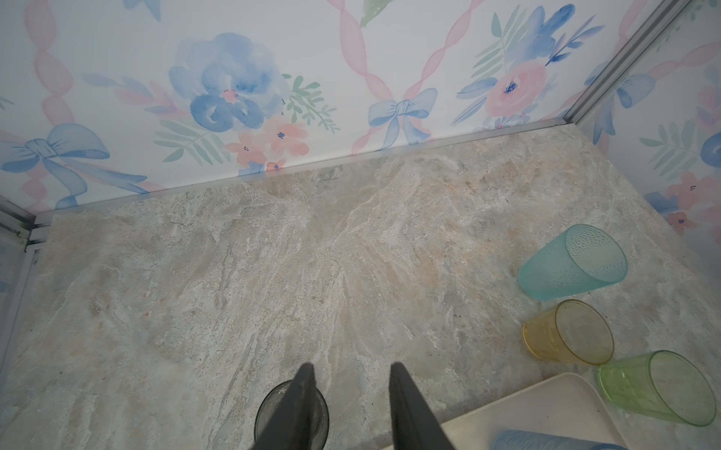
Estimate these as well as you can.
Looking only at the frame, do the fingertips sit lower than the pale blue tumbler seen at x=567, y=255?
yes
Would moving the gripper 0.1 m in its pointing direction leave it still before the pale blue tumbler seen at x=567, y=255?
yes
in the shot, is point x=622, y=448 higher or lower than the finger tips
lower
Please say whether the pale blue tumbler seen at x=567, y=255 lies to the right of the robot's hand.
yes
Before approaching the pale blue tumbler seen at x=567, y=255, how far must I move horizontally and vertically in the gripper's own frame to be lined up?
0.277 m right, then 0.090 m down
